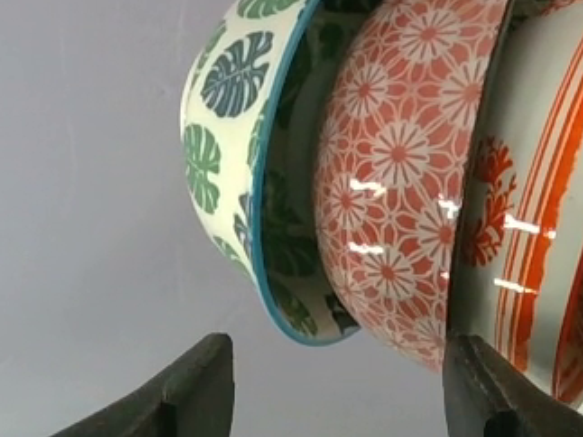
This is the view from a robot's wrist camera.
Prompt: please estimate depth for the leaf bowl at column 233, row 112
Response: 17 centimeters

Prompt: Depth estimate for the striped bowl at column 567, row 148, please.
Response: 13 centimeters

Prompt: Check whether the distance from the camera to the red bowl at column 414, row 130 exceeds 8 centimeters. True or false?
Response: true

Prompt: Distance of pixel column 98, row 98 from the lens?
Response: 45 centimeters

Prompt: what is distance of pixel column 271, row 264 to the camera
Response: 18 centimeters

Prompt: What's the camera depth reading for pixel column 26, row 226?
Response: 46 centimeters

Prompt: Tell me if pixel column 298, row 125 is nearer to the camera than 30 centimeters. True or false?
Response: true

